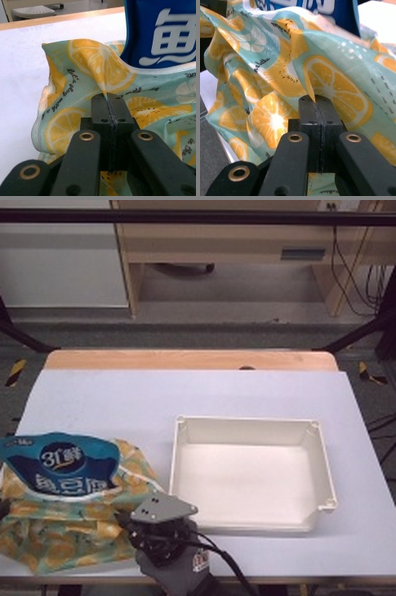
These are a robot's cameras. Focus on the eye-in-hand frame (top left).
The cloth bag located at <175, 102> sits 15 centimeters from the camera.
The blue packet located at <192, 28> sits 13 centimeters from the camera.
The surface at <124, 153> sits 8 centimeters from the camera.
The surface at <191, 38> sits 13 centimeters from the camera.
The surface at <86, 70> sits 10 centimeters from the camera.
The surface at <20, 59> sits 35 centimeters from the camera.
